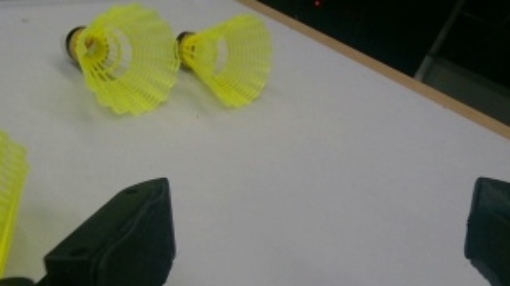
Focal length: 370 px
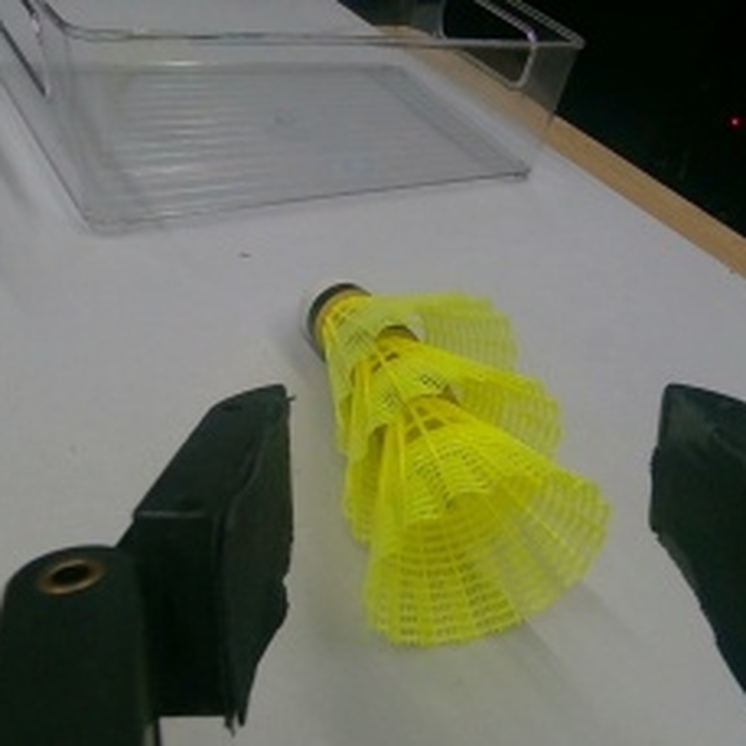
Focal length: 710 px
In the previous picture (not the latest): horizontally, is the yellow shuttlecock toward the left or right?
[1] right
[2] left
[2] left
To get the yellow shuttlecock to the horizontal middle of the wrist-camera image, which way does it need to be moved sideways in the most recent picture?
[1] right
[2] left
[2] left
